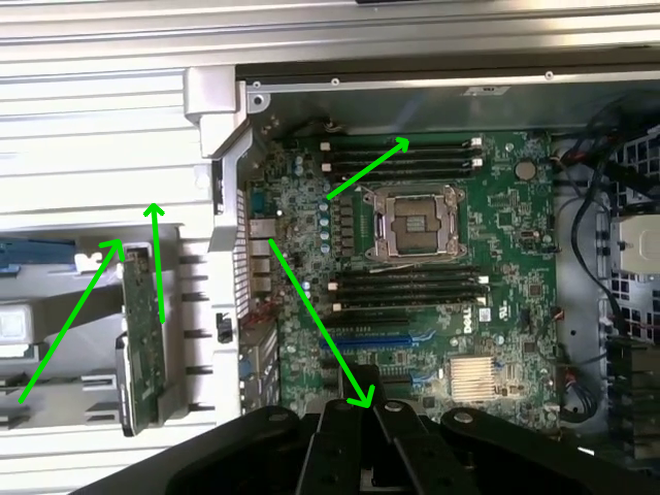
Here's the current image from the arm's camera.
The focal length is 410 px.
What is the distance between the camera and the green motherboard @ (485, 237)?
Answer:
From where the picture was taken, the green motherboard @ (485, 237) is about 41.0 cm away.
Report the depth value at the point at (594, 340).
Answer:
The image puts the point at (594, 340) at a depth of 42.3 cm.
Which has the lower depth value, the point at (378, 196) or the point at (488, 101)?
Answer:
Of the point at (378, 196) and the point at (488, 101), the lower depth value goes to the point at (488, 101).
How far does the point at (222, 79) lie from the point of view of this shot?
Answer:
The distance from the camera to the point at (222, 79) comes out to 25.6 cm.
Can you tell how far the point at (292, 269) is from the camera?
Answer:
The distance from the camera to the point at (292, 269) is 40.6 cm.
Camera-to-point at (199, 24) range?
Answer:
The point at (199, 24) sits 42.4 cm from the camera.
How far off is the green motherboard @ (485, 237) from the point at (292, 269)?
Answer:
Going straight from the point at (292, 269) to the green motherboard @ (485, 237) covers 19.6 cm.
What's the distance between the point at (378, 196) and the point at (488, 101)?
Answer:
From the point at (378, 196) to the point at (488, 101) it is 13.0 cm.
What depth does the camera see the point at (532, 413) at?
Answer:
In this image, the depth of the point at (532, 413) is roughly 41.4 cm.
